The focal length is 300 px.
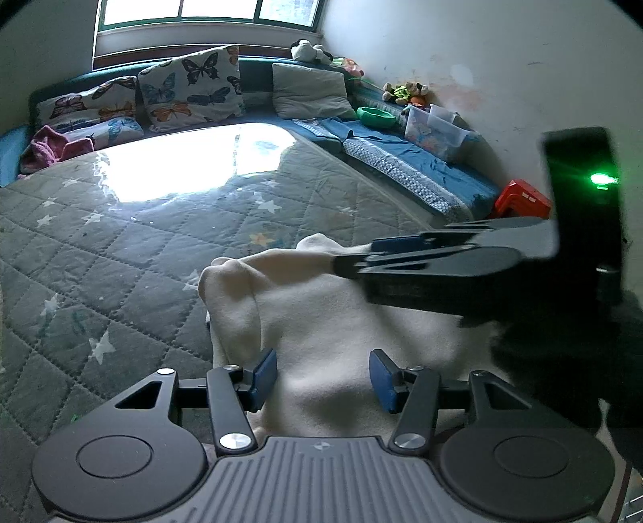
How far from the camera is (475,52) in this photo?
4.343 ft

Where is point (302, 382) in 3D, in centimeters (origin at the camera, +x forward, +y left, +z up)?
(15.6, 1.2, -5.4)

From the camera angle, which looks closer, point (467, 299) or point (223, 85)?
point (467, 299)

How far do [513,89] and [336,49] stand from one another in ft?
5.57

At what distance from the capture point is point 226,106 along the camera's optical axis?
4.852 ft

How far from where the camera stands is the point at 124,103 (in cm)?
111.1

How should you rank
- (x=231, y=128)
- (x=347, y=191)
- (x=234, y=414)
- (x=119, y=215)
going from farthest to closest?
(x=231, y=128) → (x=347, y=191) → (x=119, y=215) → (x=234, y=414)

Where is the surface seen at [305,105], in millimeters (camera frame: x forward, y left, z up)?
(1727, 120, 1171)

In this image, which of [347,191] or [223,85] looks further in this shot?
[223,85]

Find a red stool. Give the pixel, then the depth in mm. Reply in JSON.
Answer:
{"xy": [523, 198], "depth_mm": 1265}

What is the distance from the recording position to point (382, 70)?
1.93m

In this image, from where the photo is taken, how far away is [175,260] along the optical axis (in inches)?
8.96

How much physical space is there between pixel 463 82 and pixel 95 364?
2222 millimetres

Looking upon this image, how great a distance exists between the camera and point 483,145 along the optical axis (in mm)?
1605

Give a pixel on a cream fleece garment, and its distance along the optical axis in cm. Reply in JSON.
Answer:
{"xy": [342, 330], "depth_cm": 19.0}

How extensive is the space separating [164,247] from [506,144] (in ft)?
6.47

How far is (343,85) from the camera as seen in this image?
6.071ft

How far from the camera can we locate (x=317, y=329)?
18.6 centimetres

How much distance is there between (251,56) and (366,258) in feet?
7.61
